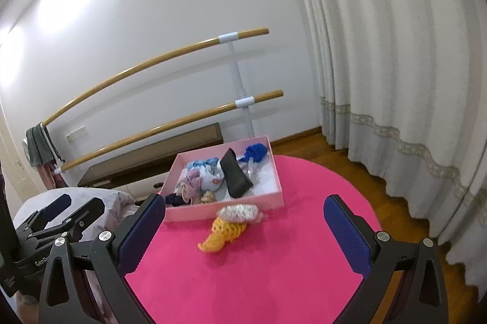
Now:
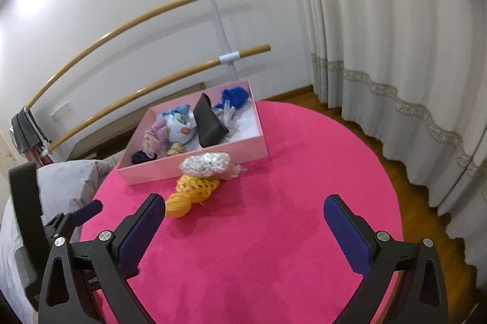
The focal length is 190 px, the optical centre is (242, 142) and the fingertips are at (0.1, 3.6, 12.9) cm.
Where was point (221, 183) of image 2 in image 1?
[247, 226]
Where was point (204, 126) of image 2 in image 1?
[231, 178]
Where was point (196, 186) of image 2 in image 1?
[229, 228]
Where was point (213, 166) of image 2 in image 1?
[245, 215]
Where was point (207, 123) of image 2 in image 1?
[235, 176]
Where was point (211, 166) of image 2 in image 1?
[243, 215]
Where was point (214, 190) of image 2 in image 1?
[243, 231]
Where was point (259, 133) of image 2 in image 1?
[277, 186]
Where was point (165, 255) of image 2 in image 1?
[200, 281]
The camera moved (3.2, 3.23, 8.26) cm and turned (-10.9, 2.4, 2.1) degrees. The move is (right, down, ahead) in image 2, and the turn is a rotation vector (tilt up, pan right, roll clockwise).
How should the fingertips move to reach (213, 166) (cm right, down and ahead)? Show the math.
In image 1: (245, 215)
Lens distortion: small
With the camera's turn undone = (245, 215) rotated by (10.9, -2.4, -2.1) degrees = (239, 176)
Disparity in x = 239 - 213 = 26 px
Pixels from centre = 239 - 242 = -3 px
Depth = (focal length · move right - pixels from centre · move ahead) / disparity = (190 · 3.2 - (-3) · 8.26) / 26 = (608 - (-24.78)) / 26 = 632.78 / 26 = 24.3 cm
Right of the camera = (x - centre x) · depth / focal length = (213 - 242) · 24.3 / 190 = -3.7 cm
Down from the camera = (y - centre y) · depth / focal length = (166 - 142) · 24.3 / 190 = 3.1 cm
Offset = (right, down, depth) - fingertips = (-3.7, 3.1, 24.3) - (0.1, 3.6, 12.9) = (-3.8, -0.5, 11.4) cm
Between the fingers? no
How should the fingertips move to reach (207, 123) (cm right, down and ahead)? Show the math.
In image 1: (235, 176)
Lens distortion: small
With the camera's turn undone = (235, 176) rotated by (10.9, -2.4, -2.1) degrees = (228, 140)
Disparity in x = 228 - 207 = 21 px
Pixels from centre = 228 - 242 = -14 px
Depth = (focal length · move right - pixels from centre · move ahead) / disparity = (190 · 3.2 - (-14) · 8.26) / 21 = (608 - (-115.64)) / 21 = 723.64 / 21 = 34.5 cm
Right of the camera = (x - centre x) · depth / focal length = (207 - 242) · 34.5 / 190 = -6.4 cm
Down from the camera = (y - centre y) · depth / focal length = (123 - 142) · 34.5 / 190 = -3.5 cm
Offset = (right, down, depth) - fingertips = (-6.4, -3.5, 34.5) - (0.1, 3.6, 12.9) = (-6.5, -7.1, 21.6) cm
Between the fingers? no
